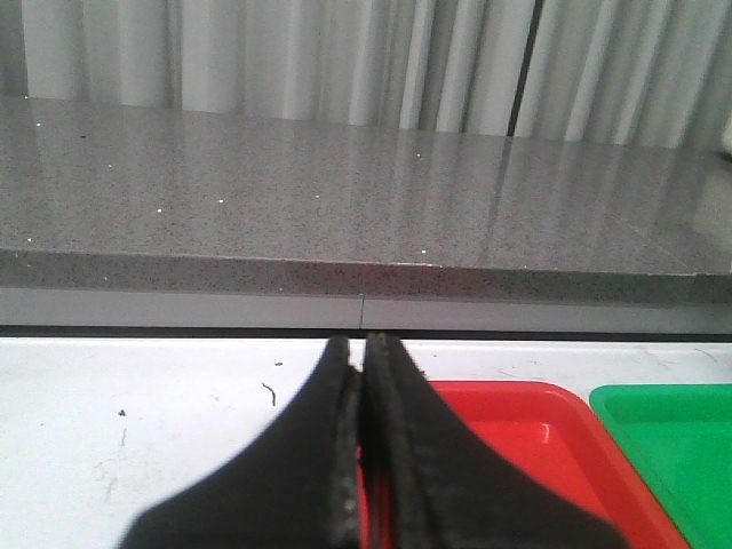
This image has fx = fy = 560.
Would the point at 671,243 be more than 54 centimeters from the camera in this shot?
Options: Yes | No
Yes
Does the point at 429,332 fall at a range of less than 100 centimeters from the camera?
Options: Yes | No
Yes
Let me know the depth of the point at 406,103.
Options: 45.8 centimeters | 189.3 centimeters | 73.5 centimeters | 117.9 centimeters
117.9 centimeters
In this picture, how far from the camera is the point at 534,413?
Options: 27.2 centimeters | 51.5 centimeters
51.5 centimeters
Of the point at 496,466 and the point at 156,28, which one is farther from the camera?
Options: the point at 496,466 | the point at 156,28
the point at 156,28
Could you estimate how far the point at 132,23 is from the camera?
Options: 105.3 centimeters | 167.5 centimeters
105.3 centimeters
